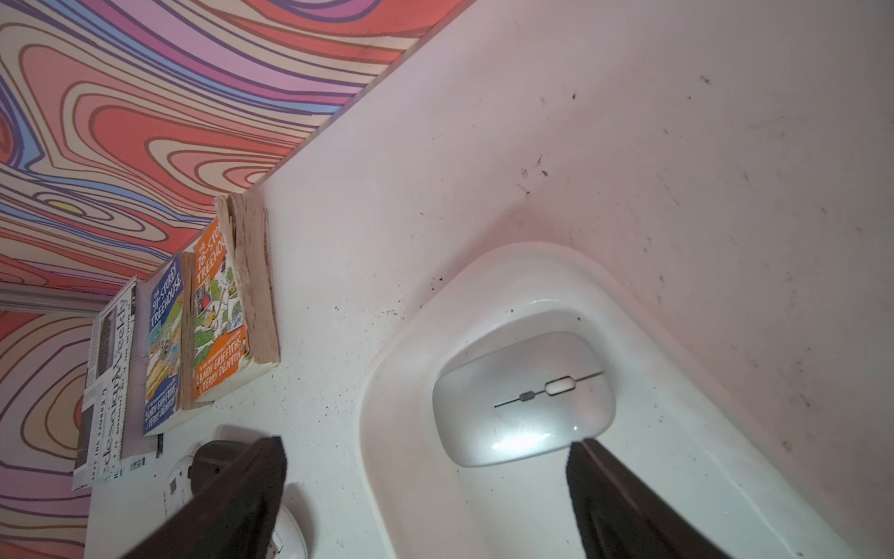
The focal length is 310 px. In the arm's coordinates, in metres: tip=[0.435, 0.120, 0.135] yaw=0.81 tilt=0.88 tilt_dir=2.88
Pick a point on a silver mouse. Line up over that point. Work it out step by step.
Silver mouse: pixel (529, 398)
Spot straight below the gripper: (520, 419)
Error right in the image ≈ 0.005 m
Error up in the image ≈ 0.010 m
Image right, in the arm's axes = (cos(yaw), sin(yaw)) = (cos(0.81), sin(0.81)) = (0.689, 0.724)
Image up, in the arm's axes = (-sin(yaw), cos(yaw)) = (-0.724, 0.689)
Move = error right × image right + error up × image up = 0.005 × (0.689, 0.724) + 0.010 × (-0.724, 0.689) = (-0.004, 0.011) m
Target = tip + move = (0.435, 0.120) + (-0.004, 0.011) = (0.431, 0.131) m
Length of the move = √((-0.004)² + 0.011²) = 0.012 m
Lined up to begin with (within 0.02 m)? 0.012 < 0.02, so yes
